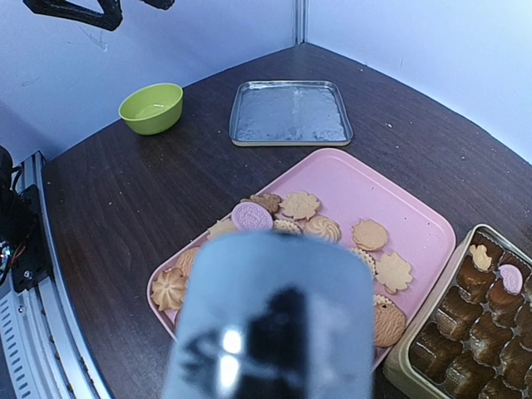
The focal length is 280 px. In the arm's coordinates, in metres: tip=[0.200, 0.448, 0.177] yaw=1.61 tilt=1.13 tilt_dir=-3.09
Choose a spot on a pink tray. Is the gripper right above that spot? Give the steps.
Pink tray: at (352, 191)
Going straight down, the gripper lands at: (281, 379)
Gap right in the picture ~ 0.095 m
Gap up in the picture ~ 0.212 m
Picture right, in the arm's axes = (cos(yaw), sin(yaw)) = (cos(1.61), sin(1.61)) = (-0.039, 0.999)
Picture up, in the arm's axes = (-sin(yaw), cos(yaw)) = (-0.999, -0.039)
Move = gap right * picture right + gap up * picture up = 0.095 * (-0.039, 0.999) + 0.212 * (-0.999, -0.039) = (-0.215, 0.087) m
Target = tip + move = (0.200, 0.448) + (-0.215, 0.087) = (-0.015, 0.535) m
Distance to move = sqrt((-0.215)**2 + 0.087**2) = 0.232 m
Lined up (within 0.02 m)? 0.232 >= 0.02, so no
